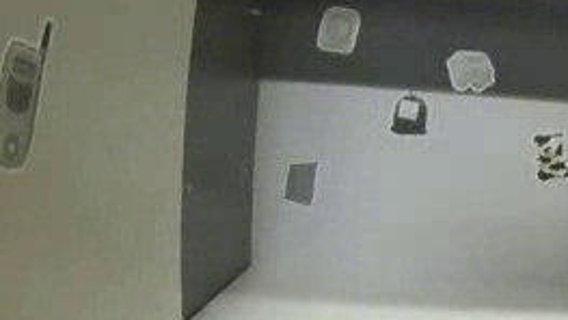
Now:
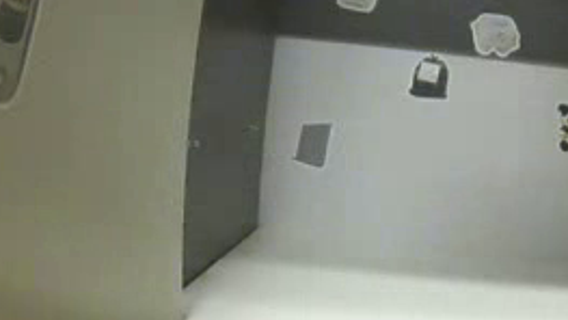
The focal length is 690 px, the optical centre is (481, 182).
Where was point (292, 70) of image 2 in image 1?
[277, 112]
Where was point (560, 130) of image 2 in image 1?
[537, 160]
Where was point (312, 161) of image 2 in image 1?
[300, 199]
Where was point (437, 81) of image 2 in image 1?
[416, 117]
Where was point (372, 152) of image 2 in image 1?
[357, 188]
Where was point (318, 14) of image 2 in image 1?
[299, 57]
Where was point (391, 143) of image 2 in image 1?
[375, 179]
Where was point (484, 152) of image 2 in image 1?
[465, 184]
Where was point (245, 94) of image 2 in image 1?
[233, 137]
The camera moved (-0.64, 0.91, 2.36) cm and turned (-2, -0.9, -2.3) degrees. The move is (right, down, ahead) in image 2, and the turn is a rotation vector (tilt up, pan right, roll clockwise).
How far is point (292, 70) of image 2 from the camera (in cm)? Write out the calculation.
In image 1: (277, 112)
Lens distortion: too large to triangulate
Estimated depth ≈ 61.5 cm
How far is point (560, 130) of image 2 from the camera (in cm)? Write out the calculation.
In image 1: (537, 160)
Lens distortion: too large to triangulate
Estimated depth ≈ 63.4 cm
